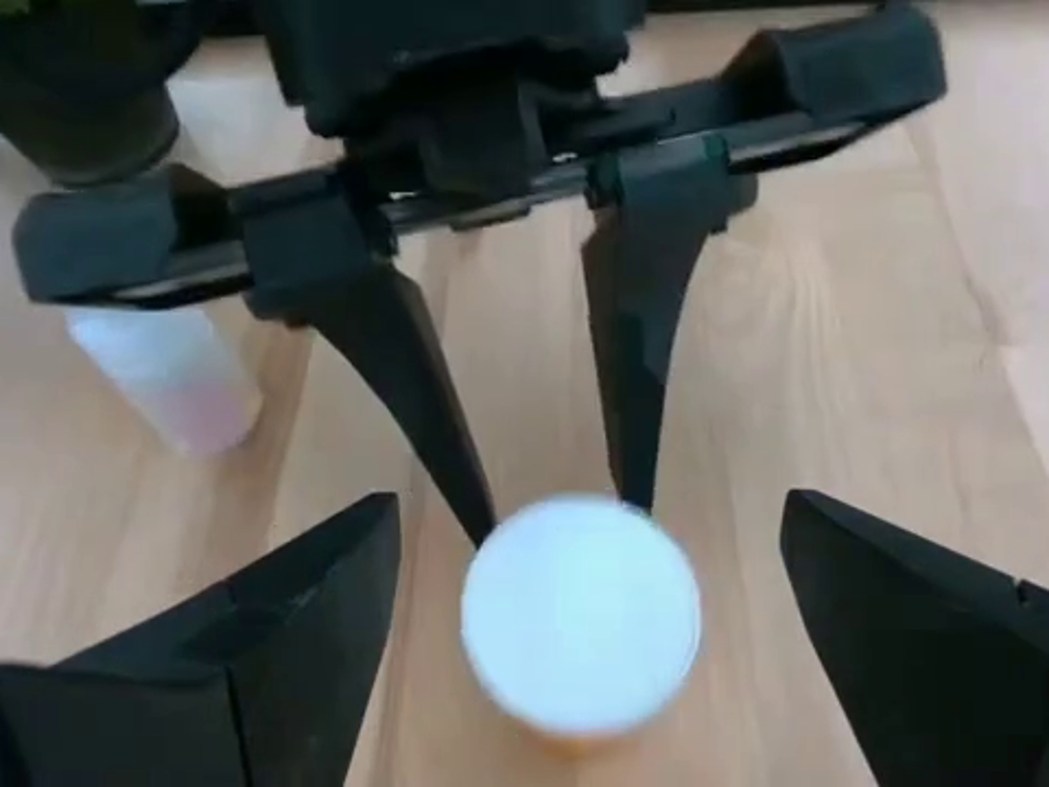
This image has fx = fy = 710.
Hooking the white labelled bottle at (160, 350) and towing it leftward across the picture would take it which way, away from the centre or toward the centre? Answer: away from the centre
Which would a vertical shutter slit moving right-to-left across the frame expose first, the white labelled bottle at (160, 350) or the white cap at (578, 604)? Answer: the white cap
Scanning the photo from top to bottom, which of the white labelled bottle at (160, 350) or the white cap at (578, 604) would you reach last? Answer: the white cap
